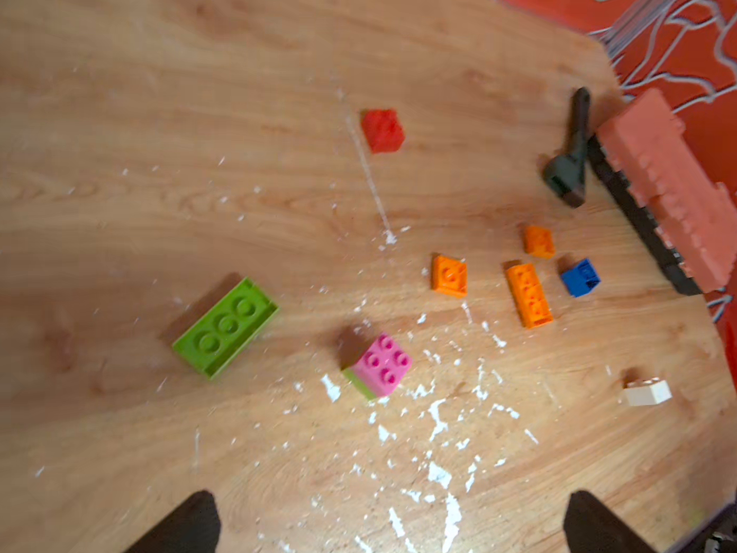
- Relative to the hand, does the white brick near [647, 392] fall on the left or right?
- right
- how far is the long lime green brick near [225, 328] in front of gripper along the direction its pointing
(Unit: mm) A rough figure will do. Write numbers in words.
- one hundred forty-nine millimetres
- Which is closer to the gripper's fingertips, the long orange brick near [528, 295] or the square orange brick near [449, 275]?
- the square orange brick
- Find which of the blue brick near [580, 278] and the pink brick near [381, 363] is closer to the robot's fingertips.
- the pink brick
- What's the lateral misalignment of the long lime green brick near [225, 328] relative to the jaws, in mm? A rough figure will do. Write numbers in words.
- one hundred twelve millimetres left
